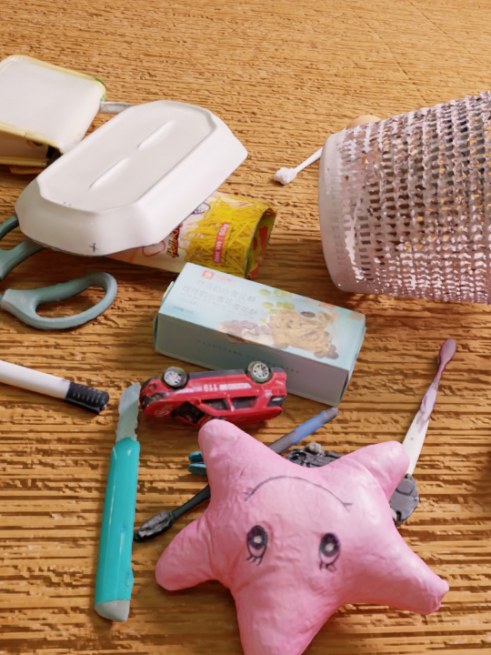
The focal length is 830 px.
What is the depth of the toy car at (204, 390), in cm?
66.8
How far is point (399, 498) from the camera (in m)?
0.619
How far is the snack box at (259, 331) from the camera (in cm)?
73.0
